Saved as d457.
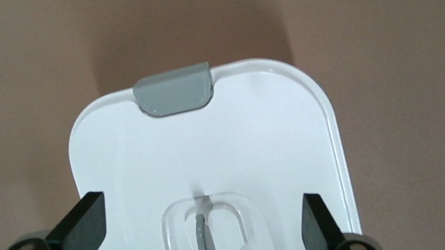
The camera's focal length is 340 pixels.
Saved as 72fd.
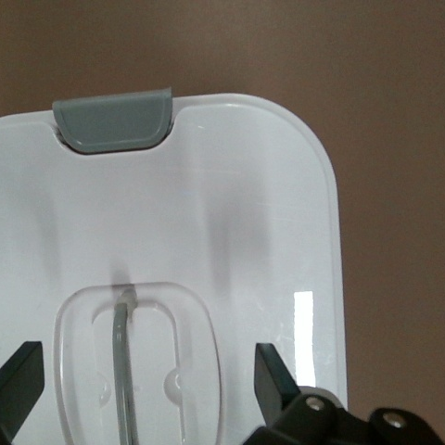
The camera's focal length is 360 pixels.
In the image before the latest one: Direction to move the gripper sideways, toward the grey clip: left.
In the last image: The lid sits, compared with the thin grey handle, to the right in the photo.
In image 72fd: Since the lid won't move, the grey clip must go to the right in the image to meet it.
